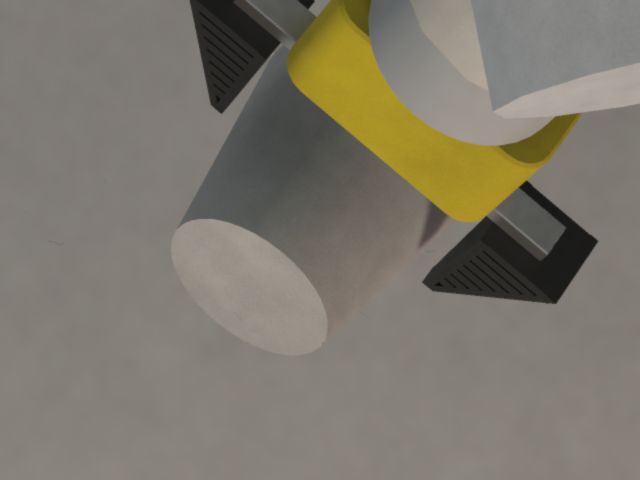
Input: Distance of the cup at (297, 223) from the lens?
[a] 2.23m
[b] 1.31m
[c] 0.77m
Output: c
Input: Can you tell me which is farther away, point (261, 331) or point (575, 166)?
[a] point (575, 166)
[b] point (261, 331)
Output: a
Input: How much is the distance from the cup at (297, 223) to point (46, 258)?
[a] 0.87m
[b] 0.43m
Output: a
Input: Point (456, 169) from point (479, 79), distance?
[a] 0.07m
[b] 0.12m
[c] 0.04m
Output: a
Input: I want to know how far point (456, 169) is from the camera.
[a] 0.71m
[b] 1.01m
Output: a
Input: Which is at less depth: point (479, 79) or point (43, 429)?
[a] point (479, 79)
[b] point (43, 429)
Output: a
